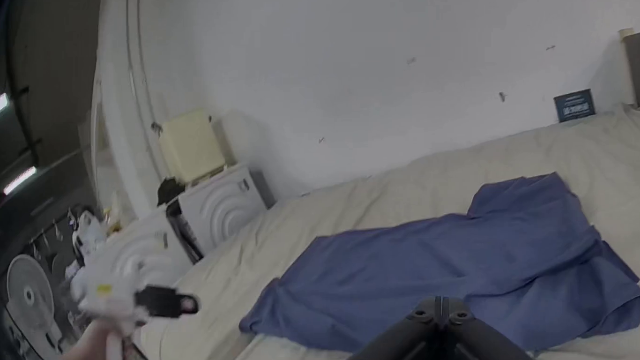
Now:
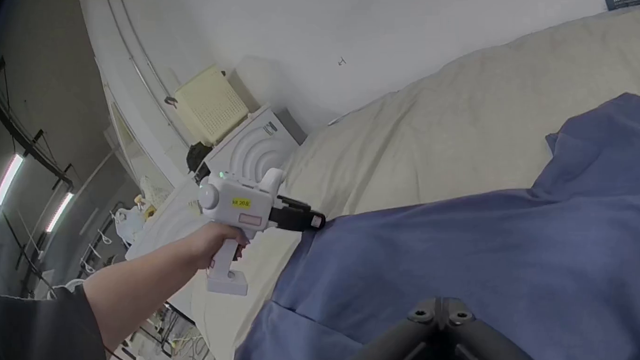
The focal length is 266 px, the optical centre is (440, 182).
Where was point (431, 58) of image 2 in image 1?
[402, 151]
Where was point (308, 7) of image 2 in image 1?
[302, 82]
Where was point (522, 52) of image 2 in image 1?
[480, 157]
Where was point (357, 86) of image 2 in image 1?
[332, 165]
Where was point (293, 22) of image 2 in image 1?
[285, 92]
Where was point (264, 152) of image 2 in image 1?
[233, 207]
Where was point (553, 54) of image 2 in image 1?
[504, 161]
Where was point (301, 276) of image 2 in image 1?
[279, 319]
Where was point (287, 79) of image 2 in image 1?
[268, 143]
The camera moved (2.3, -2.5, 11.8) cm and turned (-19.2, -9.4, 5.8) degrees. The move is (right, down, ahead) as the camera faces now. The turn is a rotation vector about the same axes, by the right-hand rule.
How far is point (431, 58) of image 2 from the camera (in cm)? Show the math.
Same point in image 1: (402, 151)
Lens distortion: too large to triangulate
Estimated depth: about 108.8 cm
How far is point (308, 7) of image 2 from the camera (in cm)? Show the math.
Same point in image 1: (302, 82)
Lens distortion: too large to triangulate
Estimated depth: about 103.1 cm
